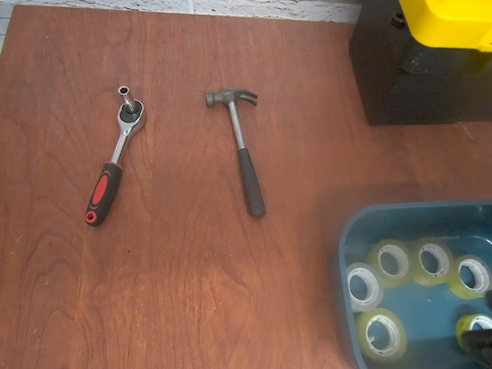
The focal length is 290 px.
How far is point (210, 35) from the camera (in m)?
0.421
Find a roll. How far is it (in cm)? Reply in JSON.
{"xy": [390, 350], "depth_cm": 28.8}
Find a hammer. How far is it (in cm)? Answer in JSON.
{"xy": [225, 96], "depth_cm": 36.9}
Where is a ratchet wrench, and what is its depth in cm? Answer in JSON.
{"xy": [132, 110], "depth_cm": 34.4}
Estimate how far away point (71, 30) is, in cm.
39.4
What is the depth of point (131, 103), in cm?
33.7
